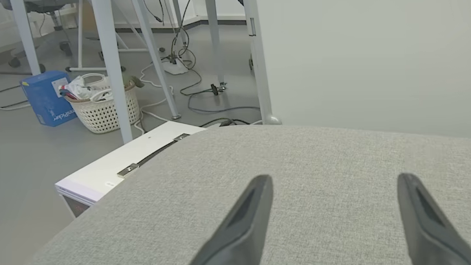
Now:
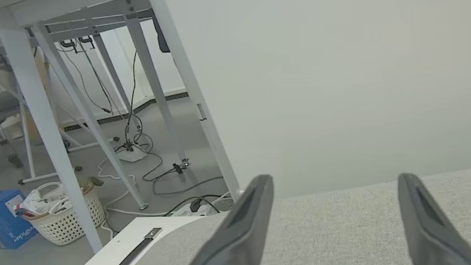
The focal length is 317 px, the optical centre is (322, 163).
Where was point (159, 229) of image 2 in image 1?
[188, 135]
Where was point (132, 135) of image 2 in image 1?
[178, 49]
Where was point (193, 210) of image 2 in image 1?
[222, 126]
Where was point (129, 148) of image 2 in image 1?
[173, 60]
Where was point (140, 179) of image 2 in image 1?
[178, 91]
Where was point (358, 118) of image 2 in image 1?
[407, 68]
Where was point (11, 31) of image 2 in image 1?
out of view
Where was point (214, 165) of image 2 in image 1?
[251, 94]
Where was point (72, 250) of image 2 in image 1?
[105, 138]
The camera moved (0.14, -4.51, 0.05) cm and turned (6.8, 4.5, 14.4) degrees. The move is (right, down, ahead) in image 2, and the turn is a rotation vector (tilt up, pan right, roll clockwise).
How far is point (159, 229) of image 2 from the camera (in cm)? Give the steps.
In image 1: (188, 135)
Lens distortion: small
Corrected for the turn = (188, 135) rotated by (-6.8, -4.5, -14.4) degrees = (159, 211)
Shift in y = 211 - 229 = -18 px
Pixels from centre = 211 - 163 = 48 px
Depth = (focal length * move down - pixels from centre * move ahead) / shift = (317 * (-4.51) - 48 * 0.05) / (-18) = (-1429.67 - 2.4) / (-18) = -1432.07 / (-18) = 79.6 cm
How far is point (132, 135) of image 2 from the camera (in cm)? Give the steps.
In image 1: (178, 49)
Lens distortion: small
Corrected for the turn = (178, 49) rotated by (-6.8, -4.5, -14.4) degrees = (132, 128)
Shift in y = 128 - 135 = -7 px, too small to triangulate
Depth by eye ~ 203.5 cm
